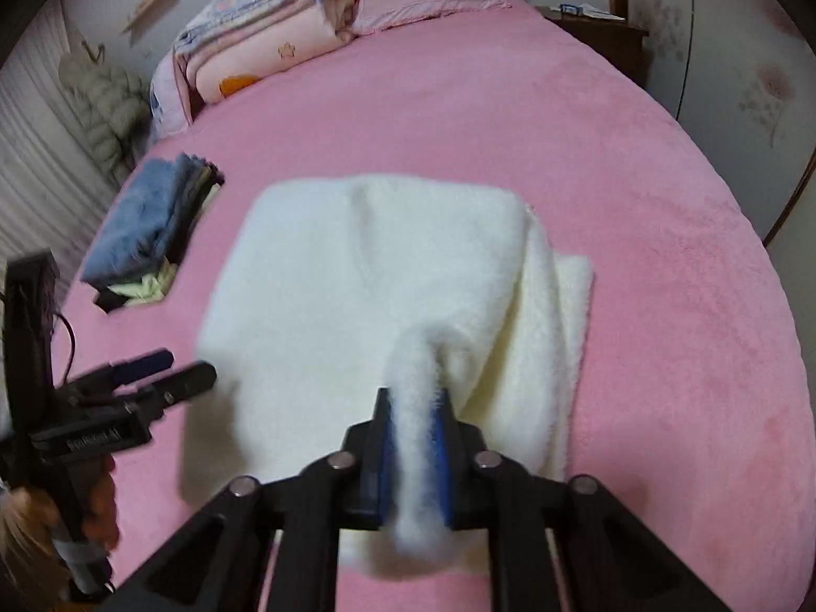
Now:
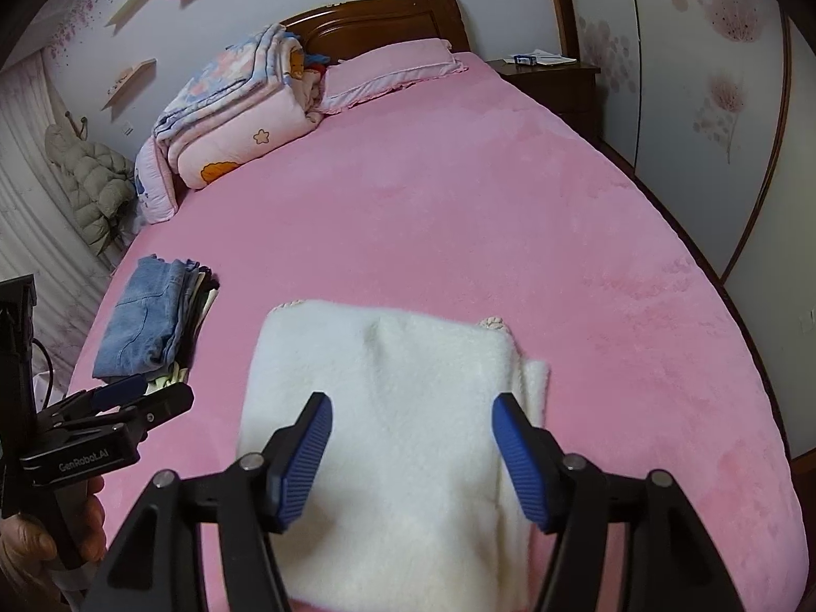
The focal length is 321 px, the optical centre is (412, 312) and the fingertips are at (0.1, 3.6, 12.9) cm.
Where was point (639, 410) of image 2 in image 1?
[692, 335]
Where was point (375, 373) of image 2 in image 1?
[361, 234]
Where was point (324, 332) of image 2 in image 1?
[313, 201]
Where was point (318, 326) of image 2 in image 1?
[307, 197]
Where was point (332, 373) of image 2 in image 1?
[316, 240]
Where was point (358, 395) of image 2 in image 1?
[342, 257]
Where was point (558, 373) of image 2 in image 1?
[604, 274]
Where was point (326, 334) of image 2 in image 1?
[315, 203]
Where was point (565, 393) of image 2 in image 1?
[612, 297]
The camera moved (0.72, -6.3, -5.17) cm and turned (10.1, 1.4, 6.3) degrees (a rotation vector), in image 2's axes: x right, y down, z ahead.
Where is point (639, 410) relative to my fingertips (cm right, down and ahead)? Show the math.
Same point in image 1: (692, 335)
Lens distortion: too large to triangulate
Depth by eye ≈ 23.0 cm
Right of the camera ≈ 20.9 cm
Down from the camera ≈ 9.0 cm
From the fingertips = (right, down, depth) - fingertips = (20.9, 9.0, 23.0) - (0.1, 3.6, 12.9) = (20.8, 5.4, 10.1) cm
Is that point where the fingertips would close? no
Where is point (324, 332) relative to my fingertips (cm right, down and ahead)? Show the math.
Same point in image 1: (313, 201)
Lens distortion: too large to triangulate
Depth by eye ≈ 36.3 cm
Right of the camera ≈ -10.2 cm
Down from the camera ≈ 2.3 cm
From the fingertips = (right, down, depth) - fingertips = (-10.2, 2.3, 36.3) - (0.1, 3.6, 12.9) = (-10.3, -1.3, 23.4) cm
Is that point where the fingertips would close? no
